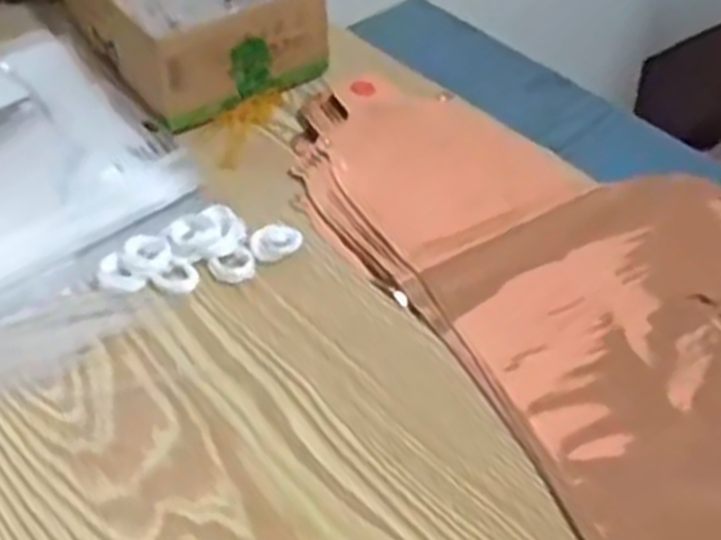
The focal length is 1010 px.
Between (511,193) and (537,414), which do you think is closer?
(537,414)

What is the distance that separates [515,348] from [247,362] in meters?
0.14

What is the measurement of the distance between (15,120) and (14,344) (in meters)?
0.20

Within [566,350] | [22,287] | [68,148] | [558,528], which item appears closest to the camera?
[558,528]

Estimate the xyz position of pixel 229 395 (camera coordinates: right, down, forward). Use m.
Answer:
(-0.065, 0.062, 0.501)

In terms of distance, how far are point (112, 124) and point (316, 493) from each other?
0.31 m

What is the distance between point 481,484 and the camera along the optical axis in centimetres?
46.2

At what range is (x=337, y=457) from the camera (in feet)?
1.55

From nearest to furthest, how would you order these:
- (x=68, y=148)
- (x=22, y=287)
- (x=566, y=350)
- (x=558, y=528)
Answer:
(x=558, y=528) < (x=566, y=350) < (x=22, y=287) < (x=68, y=148)

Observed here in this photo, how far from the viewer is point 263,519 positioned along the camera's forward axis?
0.45 m

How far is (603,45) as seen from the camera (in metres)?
1.49

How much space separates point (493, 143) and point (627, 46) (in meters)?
0.95

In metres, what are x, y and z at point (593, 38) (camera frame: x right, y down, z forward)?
(0.345, -0.344, 1.487)

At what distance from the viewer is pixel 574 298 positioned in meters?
0.53

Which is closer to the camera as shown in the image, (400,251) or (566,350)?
(566,350)

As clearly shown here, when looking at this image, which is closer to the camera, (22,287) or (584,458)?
(584,458)

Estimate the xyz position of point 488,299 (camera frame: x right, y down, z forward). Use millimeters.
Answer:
(67, 15, 534)

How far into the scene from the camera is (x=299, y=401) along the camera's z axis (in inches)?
19.58

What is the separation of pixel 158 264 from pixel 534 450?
0.23 m

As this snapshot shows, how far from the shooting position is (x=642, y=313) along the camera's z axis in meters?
0.53

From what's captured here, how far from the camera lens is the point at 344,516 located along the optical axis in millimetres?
451

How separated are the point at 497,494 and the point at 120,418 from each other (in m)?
0.18

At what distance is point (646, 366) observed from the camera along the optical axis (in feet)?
1.65
